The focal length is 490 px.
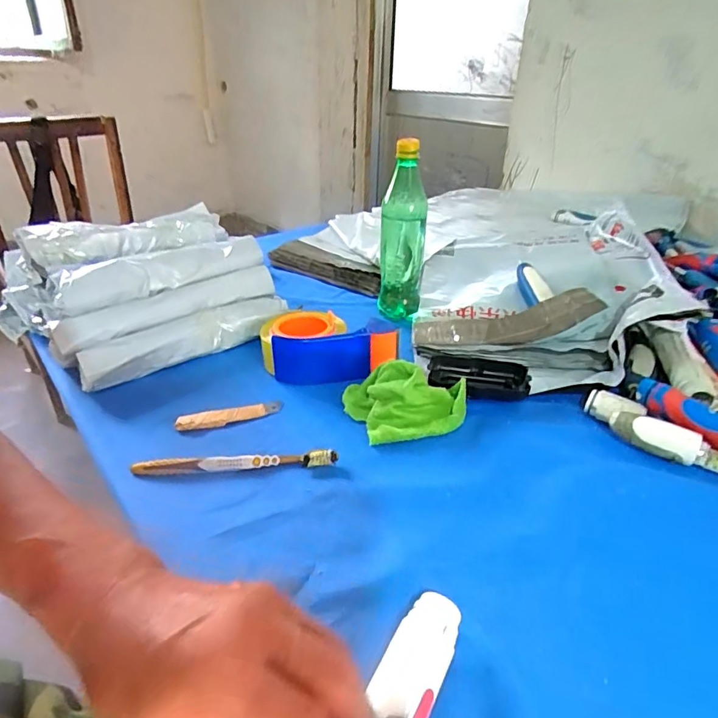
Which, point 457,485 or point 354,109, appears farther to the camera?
point 354,109

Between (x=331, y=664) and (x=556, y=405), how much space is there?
0.411 metres

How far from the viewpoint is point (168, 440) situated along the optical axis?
49.4cm

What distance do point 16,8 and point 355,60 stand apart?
1.395 m

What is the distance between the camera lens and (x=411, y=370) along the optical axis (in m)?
0.518

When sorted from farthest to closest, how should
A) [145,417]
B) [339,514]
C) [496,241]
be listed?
[496,241]
[145,417]
[339,514]

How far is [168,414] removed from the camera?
1.712 feet

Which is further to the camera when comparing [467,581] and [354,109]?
[354,109]

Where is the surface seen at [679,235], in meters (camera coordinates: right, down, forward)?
(0.684, -0.263, 1.043)

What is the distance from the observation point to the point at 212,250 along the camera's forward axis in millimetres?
679

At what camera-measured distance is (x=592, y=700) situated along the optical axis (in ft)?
0.948

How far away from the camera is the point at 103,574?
0.256m

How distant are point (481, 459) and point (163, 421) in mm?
327

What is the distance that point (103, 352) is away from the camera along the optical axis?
0.553 m

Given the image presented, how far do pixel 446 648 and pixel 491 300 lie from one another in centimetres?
50.8

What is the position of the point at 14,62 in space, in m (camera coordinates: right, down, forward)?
(-1.382, -1.187, 1.958)

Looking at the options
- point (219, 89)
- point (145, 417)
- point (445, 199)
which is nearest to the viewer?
point (145, 417)

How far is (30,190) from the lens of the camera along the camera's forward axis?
1253mm

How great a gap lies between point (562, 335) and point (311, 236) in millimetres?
564

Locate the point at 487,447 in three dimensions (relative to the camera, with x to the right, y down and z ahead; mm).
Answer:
(129, 88, 488)

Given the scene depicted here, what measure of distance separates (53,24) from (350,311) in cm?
204.3

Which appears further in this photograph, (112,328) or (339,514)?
(112,328)

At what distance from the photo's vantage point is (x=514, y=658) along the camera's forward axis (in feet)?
1.020
